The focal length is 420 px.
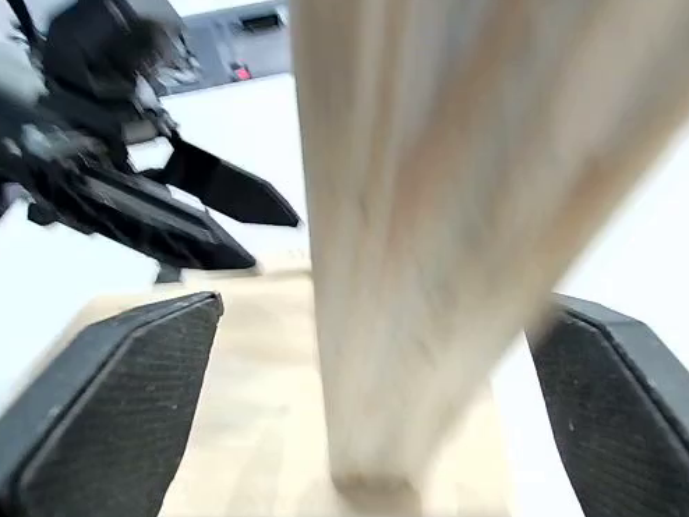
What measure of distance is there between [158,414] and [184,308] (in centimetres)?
2.0

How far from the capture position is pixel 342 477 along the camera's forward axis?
0.152m

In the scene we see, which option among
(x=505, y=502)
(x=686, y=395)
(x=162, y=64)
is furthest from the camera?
(x=162, y=64)

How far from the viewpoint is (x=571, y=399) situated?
0.230 feet

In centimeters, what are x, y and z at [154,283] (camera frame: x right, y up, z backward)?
(-14.2, -1.9, -32.1)

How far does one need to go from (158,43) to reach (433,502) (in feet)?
0.711

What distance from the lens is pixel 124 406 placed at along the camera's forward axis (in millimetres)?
63

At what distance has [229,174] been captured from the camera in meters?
0.226

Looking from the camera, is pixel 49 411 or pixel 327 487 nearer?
pixel 49 411

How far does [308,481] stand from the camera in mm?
161

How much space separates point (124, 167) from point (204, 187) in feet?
0.132

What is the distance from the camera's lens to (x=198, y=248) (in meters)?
0.163

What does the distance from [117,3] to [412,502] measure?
224 mm

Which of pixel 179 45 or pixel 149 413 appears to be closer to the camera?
pixel 149 413

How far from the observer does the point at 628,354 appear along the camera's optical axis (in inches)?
2.32

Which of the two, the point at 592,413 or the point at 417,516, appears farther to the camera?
the point at 417,516

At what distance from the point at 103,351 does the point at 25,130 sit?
0.166m

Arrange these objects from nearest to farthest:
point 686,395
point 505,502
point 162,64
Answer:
point 686,395
point 505,502
point 162,64

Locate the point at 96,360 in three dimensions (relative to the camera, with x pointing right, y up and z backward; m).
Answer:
(-0.035, -0.015, -0.061)

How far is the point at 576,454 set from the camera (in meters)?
0.071

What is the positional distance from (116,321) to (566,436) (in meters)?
0.081

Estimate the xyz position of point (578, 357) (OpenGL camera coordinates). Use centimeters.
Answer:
(3.9, -1.6, -6.8)

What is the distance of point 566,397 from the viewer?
0.072 m
